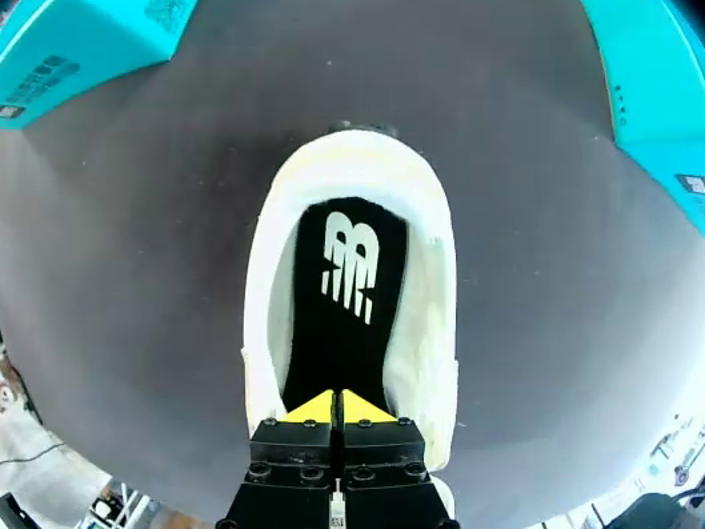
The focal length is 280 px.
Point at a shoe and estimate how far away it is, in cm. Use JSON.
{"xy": [351, 307], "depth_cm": 14.6}
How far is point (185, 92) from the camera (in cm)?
15.5
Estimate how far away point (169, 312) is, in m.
0.206
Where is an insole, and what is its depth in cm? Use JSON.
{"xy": [351, 241], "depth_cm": 14.1}
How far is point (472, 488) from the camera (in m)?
0.256
